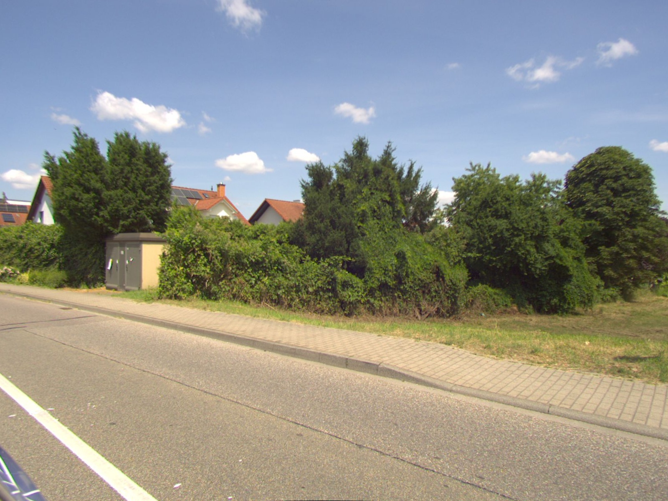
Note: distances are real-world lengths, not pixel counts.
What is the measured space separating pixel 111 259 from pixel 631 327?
24.3 metres

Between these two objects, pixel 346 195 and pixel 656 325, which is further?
pixel 656 325

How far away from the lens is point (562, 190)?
2970 cm

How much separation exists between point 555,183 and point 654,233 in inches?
358

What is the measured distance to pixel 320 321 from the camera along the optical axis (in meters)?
13.5

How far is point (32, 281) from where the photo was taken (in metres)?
20.5

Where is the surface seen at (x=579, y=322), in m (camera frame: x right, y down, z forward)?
(12.72, 3.65, 21.83)

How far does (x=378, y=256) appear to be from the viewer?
17.3 meters

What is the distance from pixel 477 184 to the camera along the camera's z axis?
28880 millimetres

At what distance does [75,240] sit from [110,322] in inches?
404

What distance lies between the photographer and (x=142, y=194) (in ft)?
54.0

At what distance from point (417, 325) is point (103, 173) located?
13.6 m

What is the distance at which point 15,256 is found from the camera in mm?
23879

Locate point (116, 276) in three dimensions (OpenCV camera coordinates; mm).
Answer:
(-8611, 993, 16336)

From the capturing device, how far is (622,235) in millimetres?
31764

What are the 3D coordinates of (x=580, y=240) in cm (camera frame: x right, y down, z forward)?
(1442, -55, 2459)

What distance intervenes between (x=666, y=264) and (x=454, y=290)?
30566 mm

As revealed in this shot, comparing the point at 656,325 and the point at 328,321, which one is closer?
the point at 328,321

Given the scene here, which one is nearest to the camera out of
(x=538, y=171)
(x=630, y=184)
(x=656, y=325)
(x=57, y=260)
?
(x=57, y=260)

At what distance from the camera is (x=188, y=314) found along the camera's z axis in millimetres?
9895

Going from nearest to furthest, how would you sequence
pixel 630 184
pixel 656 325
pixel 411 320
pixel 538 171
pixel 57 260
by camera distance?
pixel 411 320 < pixel 57 260 < pixel 656 325 < pixel 538 171 < pixel 630 184

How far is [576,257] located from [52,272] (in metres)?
28.4

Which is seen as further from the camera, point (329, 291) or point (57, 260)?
point (57, 260)
